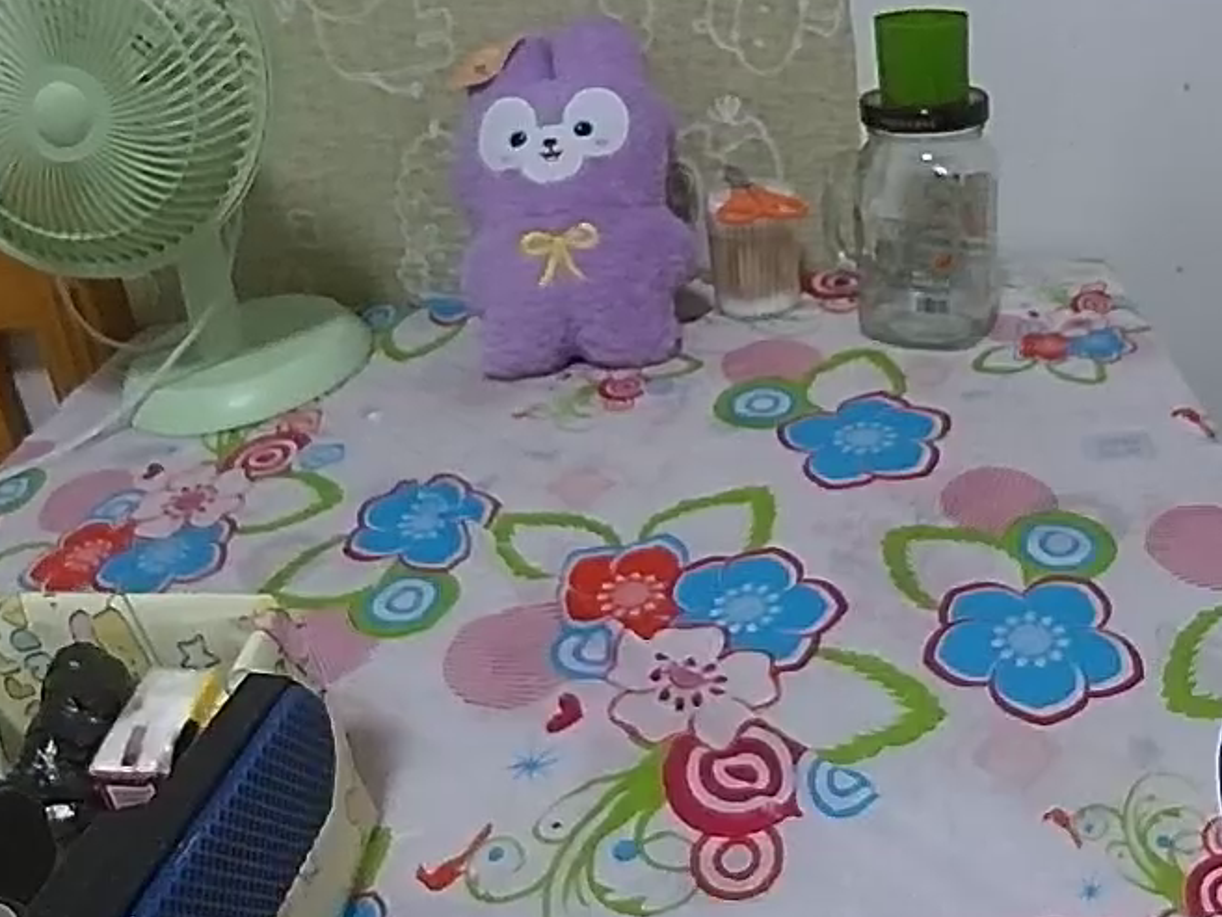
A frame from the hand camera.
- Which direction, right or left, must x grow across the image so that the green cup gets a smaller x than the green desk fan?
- left
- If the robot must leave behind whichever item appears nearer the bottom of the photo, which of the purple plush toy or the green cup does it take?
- the green cup
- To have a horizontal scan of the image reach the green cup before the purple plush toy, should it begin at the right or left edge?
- right
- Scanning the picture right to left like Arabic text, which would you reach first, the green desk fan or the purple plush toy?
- the purple plush toy
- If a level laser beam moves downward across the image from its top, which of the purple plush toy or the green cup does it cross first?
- the green cup
